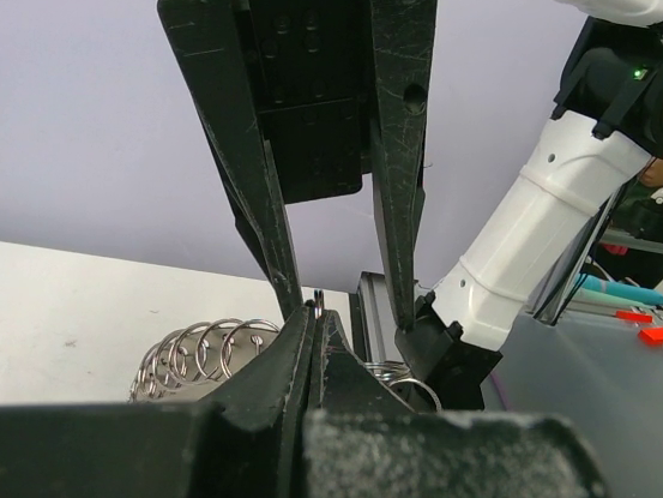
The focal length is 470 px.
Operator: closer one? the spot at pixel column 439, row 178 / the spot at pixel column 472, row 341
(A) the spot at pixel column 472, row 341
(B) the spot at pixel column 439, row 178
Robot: A
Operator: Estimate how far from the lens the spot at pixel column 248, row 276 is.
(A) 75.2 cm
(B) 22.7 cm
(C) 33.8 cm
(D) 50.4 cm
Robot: A
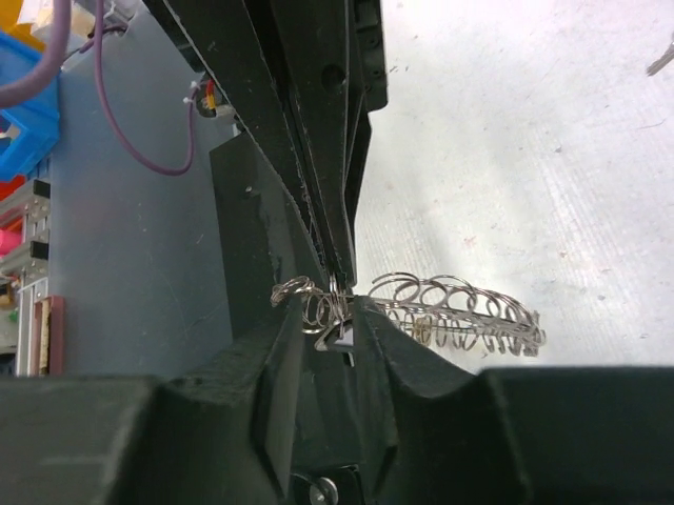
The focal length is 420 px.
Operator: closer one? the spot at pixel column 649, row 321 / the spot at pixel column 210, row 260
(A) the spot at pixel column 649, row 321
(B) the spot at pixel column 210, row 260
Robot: A
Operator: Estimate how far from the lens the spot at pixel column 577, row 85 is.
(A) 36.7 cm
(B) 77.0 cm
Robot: A
